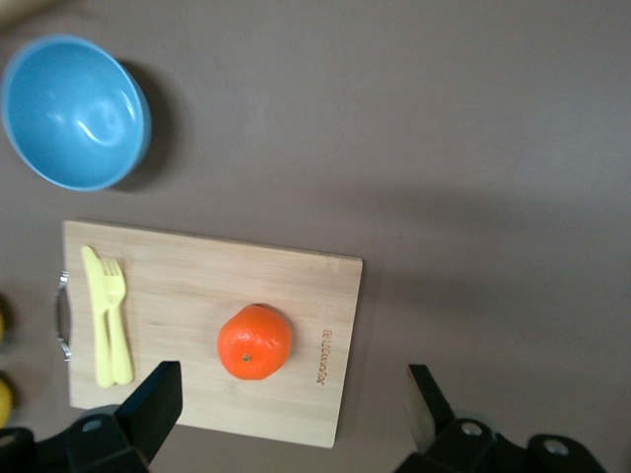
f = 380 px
### left or right for the wooden cutting board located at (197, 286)
Left.

### How far forward, along the gripper's axis, is the orange from the tips of the jaws?
Approx. 206 millimeters.

### Q: lateral offset of the orange from the end effector's fingertips.
52 millimeters left.

